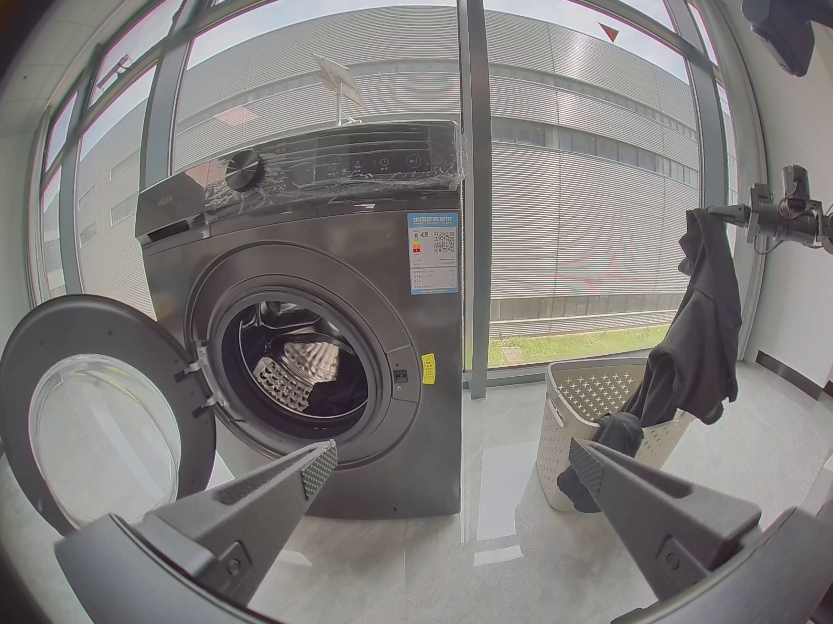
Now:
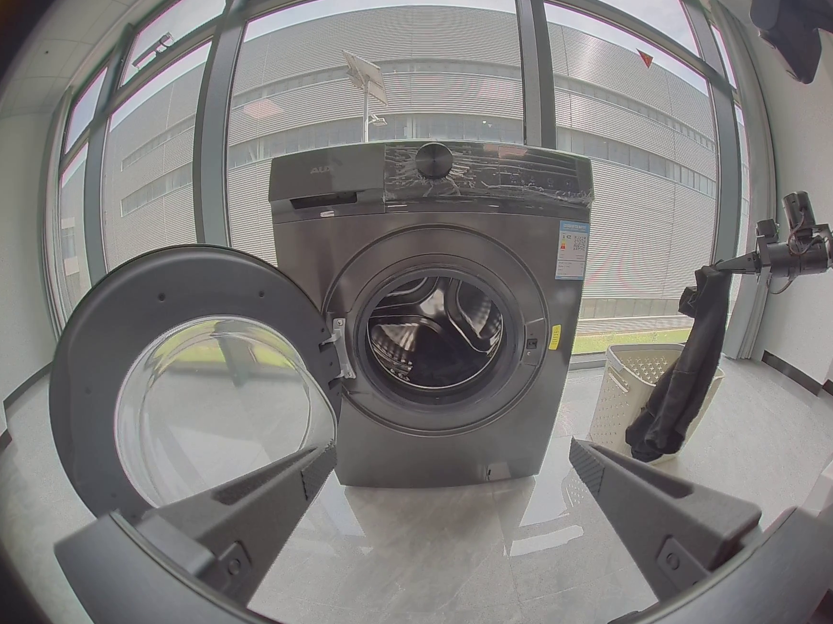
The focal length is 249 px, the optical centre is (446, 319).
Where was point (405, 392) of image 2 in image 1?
[289, 422]
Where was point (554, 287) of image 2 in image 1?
[410, 305]
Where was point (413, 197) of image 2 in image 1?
[231, 215]
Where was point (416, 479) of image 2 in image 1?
[321, 508]
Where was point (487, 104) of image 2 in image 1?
[417, 93]
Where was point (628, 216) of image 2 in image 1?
[591, 207]
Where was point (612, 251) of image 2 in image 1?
[574, 247]
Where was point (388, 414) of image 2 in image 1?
[269, 443]
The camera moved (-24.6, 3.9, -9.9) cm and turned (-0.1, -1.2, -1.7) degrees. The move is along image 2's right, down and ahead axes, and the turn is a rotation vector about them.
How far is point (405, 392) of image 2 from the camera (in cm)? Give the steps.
In image 1: (289, 422)
Lens distortion: too large to triangulate
Estimated depth ≈ 54.6 cm
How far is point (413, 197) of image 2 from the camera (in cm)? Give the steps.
In image 1: (231, 215)
Lens distortion: too large to triangulate
Estimated depth ≈ 37.6 cm
